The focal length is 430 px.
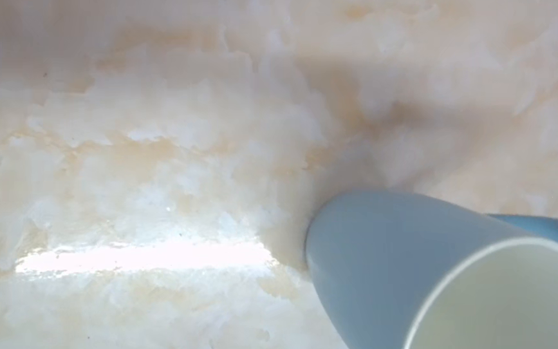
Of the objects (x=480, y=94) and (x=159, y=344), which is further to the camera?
(x=480, y=94)

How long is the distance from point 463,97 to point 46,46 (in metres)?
0.227

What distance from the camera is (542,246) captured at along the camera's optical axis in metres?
0.167

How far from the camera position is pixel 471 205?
0.290 meters

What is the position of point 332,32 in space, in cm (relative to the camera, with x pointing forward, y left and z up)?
(23.1, -2.6, 6.9)

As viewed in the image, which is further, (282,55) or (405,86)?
(405,86)

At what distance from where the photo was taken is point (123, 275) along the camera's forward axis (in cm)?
21.8

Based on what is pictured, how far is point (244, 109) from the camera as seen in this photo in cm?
22.3

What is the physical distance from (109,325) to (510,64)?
0.267 meters

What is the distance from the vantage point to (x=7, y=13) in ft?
0.569

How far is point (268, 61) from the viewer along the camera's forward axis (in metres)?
0.222

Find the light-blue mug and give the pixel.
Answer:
[446,311]

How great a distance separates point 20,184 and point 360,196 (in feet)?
0.564

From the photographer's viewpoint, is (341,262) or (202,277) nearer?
(341,262)

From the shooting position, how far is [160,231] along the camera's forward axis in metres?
0.220

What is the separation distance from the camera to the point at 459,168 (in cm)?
28.0

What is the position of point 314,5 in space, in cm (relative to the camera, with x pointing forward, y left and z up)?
(22.5, -1.6, 8.0)
